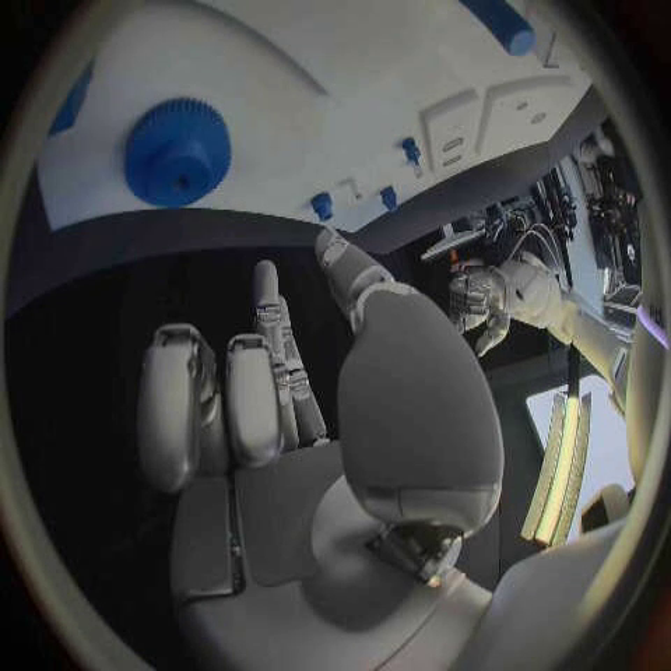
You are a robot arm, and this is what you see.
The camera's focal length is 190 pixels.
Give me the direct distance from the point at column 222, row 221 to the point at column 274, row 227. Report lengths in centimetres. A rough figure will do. 8 cm
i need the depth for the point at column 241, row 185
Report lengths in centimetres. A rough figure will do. 13 cm
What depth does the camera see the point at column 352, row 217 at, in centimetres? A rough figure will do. 28 cm
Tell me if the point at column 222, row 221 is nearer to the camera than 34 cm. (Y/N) Y
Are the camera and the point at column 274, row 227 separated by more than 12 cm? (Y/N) Y
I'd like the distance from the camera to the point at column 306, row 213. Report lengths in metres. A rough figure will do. 0.21 m
